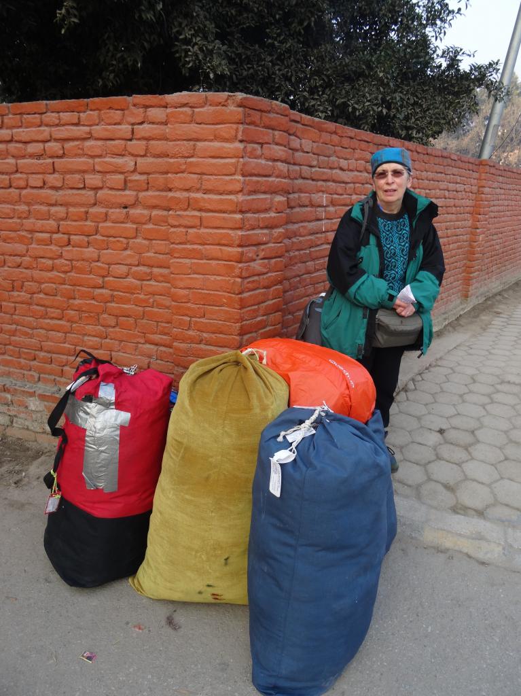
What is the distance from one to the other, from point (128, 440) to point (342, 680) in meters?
1.25

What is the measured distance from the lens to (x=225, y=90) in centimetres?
620

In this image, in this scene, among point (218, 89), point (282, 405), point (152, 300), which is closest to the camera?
point (282, 405)

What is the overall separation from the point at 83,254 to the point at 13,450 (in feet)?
4.79

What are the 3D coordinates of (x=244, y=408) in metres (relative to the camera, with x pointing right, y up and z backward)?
(-0.06, -0.24, -1.94)

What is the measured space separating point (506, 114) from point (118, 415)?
4378cm

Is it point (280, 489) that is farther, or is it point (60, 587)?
point (60, 587)

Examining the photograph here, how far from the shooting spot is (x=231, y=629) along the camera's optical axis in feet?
6.66

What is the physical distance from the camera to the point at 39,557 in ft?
8.00

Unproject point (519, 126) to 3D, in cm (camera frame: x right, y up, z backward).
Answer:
(1731, 1479, -3312)

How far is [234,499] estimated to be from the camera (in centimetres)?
201

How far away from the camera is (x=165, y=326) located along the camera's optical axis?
289 cm

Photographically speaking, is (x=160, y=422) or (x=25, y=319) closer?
(x=160, y=422)

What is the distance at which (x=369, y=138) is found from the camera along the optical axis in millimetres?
4062

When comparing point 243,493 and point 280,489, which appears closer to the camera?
point 280,489

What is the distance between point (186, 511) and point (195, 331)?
1.00 m

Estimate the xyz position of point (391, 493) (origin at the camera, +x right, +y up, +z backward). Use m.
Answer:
(0.61, -0.67, -2.29)

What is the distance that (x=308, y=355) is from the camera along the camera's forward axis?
7.32 ft

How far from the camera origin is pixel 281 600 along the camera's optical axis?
172 cm

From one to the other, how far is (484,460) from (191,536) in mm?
2184

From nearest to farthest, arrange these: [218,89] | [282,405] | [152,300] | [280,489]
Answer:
[280,489] < [282,405] < [152,300] < [218,89]

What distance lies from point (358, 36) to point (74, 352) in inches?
254

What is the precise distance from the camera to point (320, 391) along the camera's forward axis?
2.07m
